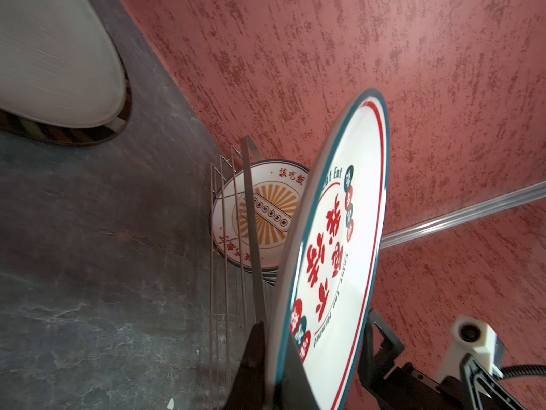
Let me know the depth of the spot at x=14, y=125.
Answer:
roughly 16.5 centimetres
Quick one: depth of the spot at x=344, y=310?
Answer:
roughly 20.5 centimetres
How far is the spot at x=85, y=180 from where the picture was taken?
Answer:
roughly 22.7 centimetres
